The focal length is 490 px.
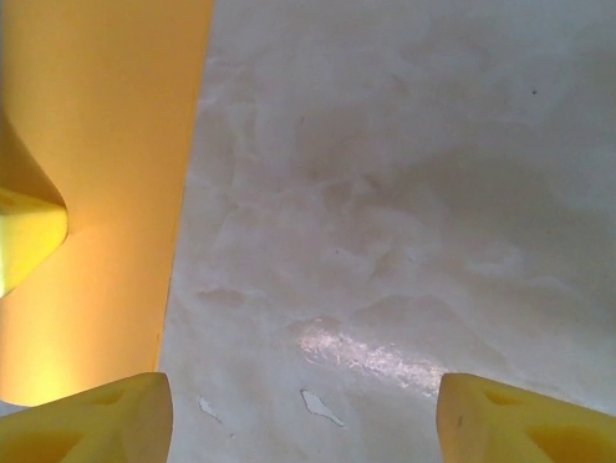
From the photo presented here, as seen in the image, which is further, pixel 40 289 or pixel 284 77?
pixel 40 289

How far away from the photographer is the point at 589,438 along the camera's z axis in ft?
0.235

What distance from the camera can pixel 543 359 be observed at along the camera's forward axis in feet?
0.374

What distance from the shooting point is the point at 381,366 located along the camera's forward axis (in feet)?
0.457

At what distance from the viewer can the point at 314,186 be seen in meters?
0.141

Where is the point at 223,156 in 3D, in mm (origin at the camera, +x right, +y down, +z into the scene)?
(-28, -25, 158)

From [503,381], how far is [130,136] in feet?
0.480

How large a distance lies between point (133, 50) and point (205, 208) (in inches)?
2.47

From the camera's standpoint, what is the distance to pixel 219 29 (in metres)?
0.149

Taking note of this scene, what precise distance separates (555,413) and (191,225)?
0.129 metres

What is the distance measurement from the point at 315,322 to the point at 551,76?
0.299 ft

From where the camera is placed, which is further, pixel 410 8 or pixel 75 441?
pixel 410 8

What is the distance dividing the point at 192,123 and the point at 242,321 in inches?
2.72

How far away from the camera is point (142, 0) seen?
165 mm

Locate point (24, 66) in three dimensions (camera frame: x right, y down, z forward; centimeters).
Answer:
(-10.9, -6.3, 18.3)

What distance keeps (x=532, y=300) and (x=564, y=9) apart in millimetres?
63

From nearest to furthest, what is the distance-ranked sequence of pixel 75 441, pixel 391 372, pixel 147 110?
1. pixel 75 441
2. pixel 391 372
3. pixel 147 110

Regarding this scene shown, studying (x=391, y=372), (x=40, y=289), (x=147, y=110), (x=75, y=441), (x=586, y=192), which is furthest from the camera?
(x=40, y=289)

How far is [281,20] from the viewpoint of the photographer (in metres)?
0.137

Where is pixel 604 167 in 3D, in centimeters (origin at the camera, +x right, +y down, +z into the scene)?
(6.1, -1.3, 10.0)

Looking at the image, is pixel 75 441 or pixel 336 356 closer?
pixel 75 441

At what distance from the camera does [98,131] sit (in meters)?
0.182

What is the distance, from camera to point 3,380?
0.229 m
